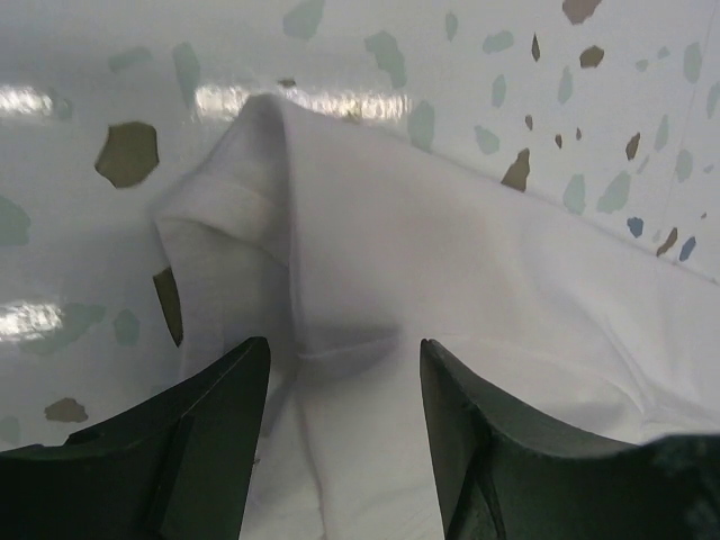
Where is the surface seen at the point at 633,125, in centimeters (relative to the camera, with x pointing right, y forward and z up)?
(12.4, 20.2, 6.9)

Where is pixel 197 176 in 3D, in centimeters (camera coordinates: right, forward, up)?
(-4.9, 12.7, 2.8)

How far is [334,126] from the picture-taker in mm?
140

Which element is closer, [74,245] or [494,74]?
[74,245]

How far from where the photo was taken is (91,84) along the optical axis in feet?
0.360

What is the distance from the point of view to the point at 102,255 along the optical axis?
12.3 cm

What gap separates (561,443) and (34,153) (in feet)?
0.437

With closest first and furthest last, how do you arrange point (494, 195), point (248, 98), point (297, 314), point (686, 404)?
1. point (248, 98)
2. point (297, 314)
3. point (494, 195)
4. point (686, 404)

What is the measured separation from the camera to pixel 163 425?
3.01 inches

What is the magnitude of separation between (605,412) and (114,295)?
0.240m

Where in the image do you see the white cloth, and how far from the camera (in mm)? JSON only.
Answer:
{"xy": [450, 259], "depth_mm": 171}

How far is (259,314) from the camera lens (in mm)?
148

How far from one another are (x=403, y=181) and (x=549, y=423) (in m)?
0.098

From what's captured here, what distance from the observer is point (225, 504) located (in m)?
0.101

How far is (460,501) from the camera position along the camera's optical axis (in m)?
0.090

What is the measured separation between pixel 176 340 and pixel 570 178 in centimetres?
17.3

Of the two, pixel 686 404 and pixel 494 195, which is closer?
pixel 494 195

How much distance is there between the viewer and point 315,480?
17.4 centimetres
